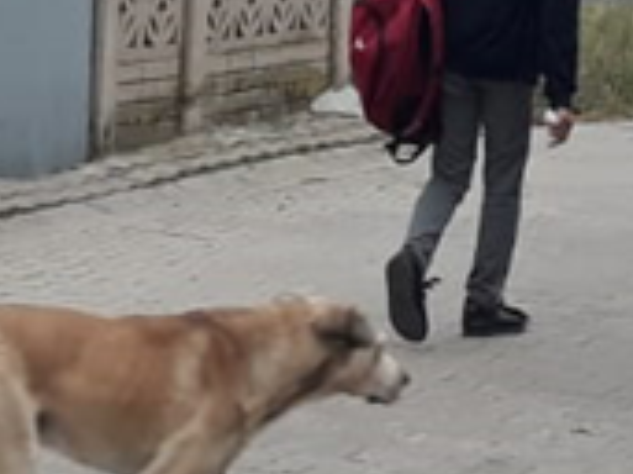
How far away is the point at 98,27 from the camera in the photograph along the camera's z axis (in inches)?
535

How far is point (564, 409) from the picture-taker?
29.5 feet

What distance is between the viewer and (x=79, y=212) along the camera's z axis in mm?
12402

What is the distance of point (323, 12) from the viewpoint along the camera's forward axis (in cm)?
1568

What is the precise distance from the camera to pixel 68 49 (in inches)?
528

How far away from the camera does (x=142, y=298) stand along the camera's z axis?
35.0 ft

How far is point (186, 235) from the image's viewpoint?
1208 centimetres

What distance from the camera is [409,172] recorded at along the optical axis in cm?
1390
